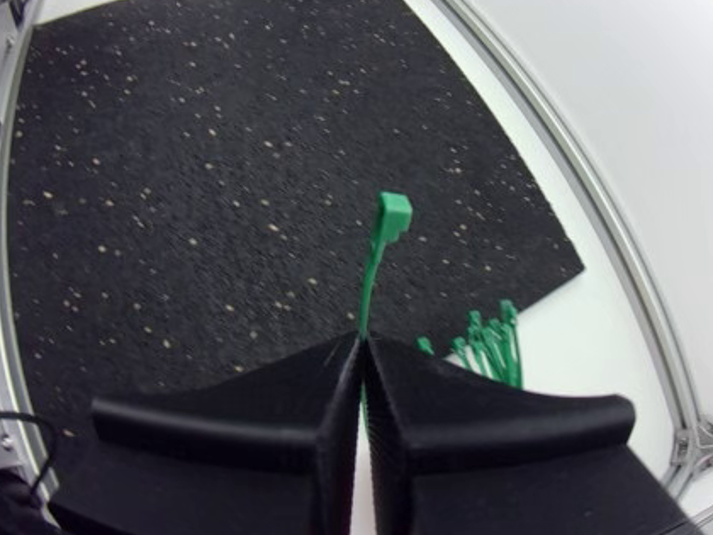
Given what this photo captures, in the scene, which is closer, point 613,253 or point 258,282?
point 258,282

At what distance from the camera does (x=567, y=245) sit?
1.388 ft

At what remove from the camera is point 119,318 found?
10.63 inches

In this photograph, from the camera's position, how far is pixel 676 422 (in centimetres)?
40.1

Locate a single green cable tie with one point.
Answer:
[382, 243]

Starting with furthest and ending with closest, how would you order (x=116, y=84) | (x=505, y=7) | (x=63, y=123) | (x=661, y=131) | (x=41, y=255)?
(x=505, y=7) → (x=661, y=131) → (x=116, y=84) → (x=63, y=123) → (x=41, y=255)

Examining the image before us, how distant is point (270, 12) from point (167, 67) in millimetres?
171

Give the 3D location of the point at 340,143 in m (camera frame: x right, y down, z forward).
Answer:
(-0.017, -0.127, 0.383)

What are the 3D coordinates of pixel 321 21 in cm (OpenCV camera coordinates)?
(-5.0, -33.5, 45.0)

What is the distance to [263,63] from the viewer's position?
1.299 ft

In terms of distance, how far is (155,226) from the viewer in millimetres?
303

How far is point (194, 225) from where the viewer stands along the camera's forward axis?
314 millimetres

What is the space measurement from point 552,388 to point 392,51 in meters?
0.463

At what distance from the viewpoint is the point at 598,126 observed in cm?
44.9

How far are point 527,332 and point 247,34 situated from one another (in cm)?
48.3

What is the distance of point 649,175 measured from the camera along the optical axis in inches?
15.85

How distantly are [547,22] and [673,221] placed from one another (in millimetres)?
347

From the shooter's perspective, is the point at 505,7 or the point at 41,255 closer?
the point at 41,255
